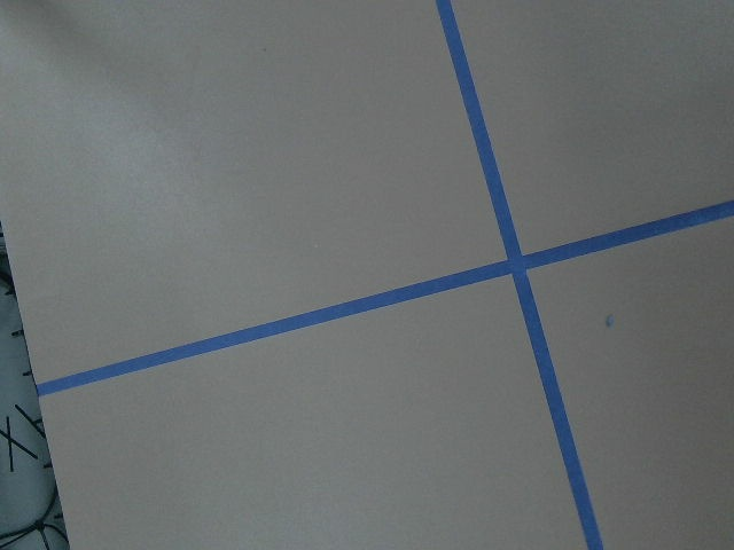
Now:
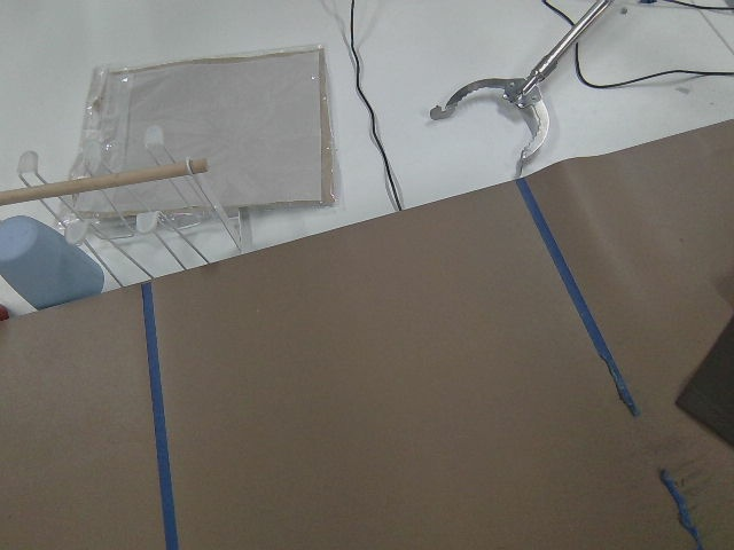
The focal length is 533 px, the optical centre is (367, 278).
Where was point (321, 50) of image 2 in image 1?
out of view
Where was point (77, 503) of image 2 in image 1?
[335, 32]
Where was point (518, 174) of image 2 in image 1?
out of view
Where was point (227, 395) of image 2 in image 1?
out of view
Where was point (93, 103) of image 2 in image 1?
out of view
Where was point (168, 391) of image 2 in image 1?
out of view
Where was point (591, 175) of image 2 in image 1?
out of view
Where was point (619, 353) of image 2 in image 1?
out of view
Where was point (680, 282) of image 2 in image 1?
out of view
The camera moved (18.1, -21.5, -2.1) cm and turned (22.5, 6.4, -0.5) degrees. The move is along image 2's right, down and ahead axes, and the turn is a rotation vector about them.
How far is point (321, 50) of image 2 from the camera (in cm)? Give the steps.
Same point in image 1: out of view, so can't triangulate
Estimated depth ≈ 78.6 cm
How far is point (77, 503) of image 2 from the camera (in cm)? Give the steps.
Same point in image 1: (335, 32)
Lens distortion: small
Without the rotation = (335, 32) rotated by (-22.5, -6.4, 0.5) degrees = (281, 255)
Shift in y = 255 - 503 = -248 px
Pixels from centre = 255 - 278 = -23 px
Depth = (focal length × move down - pixels from centre × move ahead) / shift = (533 × (-21.5) - (-23) × (-2.1)) / (-248) = (-11459.5 - 48.3) / (-248) = -11507.8 / (-248) = 46.4 cm
